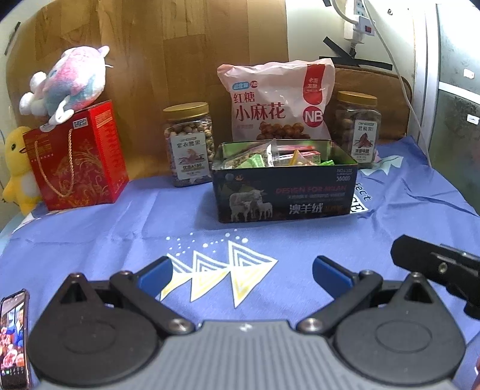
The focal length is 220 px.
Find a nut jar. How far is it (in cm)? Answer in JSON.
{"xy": [190, 149], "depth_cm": 39.5}
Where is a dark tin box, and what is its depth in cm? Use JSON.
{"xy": [277, 193], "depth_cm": 29.6}
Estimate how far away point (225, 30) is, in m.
0.35
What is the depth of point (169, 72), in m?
0.39
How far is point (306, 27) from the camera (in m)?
0.36
